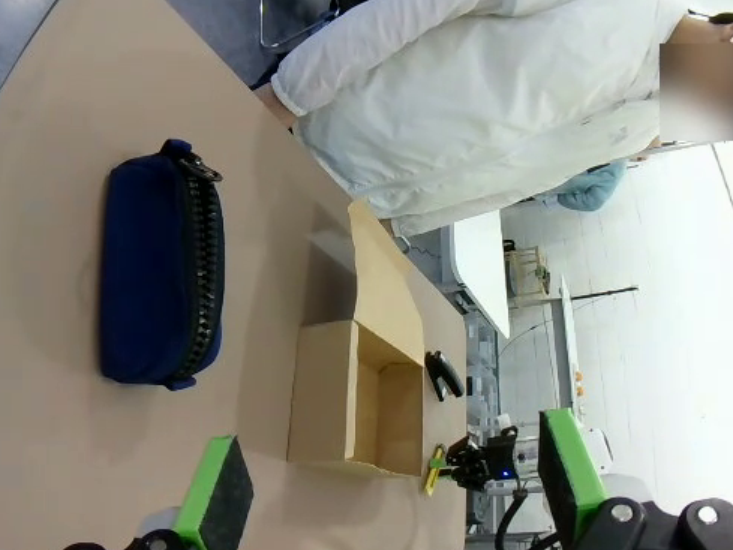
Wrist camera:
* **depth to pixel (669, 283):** 407 centimeters.
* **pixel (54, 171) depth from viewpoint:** 42 centimeters.
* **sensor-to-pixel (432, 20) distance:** 73 centimeters.
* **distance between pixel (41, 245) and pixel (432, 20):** 61 centimeters.
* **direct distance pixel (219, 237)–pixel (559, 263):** 459 centimeters.
